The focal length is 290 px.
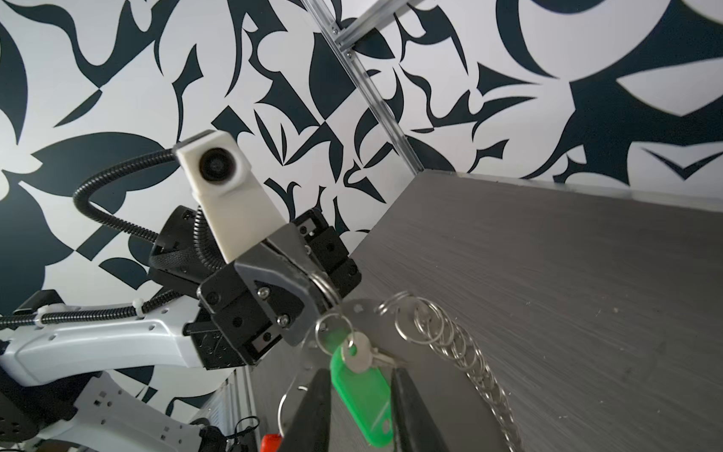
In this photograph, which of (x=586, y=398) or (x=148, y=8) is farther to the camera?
(x=148, y=8)

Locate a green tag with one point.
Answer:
(360, 396)

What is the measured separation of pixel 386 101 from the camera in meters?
0.804

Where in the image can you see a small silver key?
(360,357)

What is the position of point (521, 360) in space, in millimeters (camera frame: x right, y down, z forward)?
(216, 170, 390)

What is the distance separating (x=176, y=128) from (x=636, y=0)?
2.570 ft

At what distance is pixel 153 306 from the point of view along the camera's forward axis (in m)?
0.309

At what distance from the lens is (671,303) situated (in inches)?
13.10

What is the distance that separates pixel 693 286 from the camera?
330mm

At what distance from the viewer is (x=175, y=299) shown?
321 mm

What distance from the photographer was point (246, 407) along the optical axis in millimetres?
678

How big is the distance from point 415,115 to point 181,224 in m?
0.650

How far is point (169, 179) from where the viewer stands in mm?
642

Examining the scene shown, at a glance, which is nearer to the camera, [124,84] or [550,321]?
[550,321]

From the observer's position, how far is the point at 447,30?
1.644 ft

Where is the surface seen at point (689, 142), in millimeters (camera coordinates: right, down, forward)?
(423, -102, 365)

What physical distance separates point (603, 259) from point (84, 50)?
3.121 feet

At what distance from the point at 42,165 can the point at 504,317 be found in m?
0.871

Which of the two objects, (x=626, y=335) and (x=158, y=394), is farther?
(x=158, y=394)
